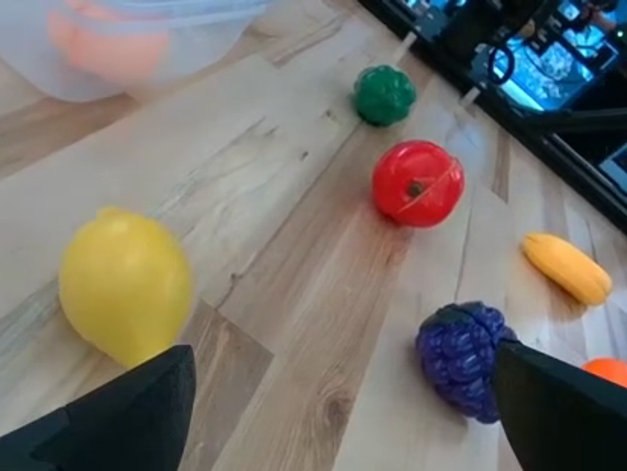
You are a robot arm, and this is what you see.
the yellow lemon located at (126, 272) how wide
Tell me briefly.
My estimate is 0.044 m.
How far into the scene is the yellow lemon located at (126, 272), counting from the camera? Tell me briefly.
Approximately 0.153 m.
